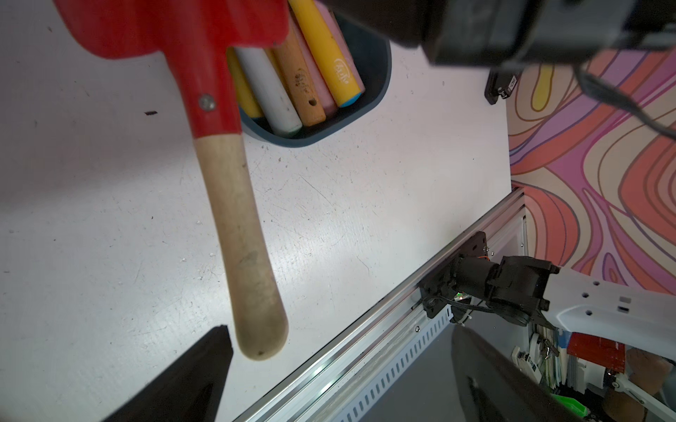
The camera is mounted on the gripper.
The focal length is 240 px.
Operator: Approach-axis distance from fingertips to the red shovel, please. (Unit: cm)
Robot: roughly 3.5 cm
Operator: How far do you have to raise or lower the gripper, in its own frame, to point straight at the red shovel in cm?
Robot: 10.2 cm up
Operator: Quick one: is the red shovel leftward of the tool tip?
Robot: yes
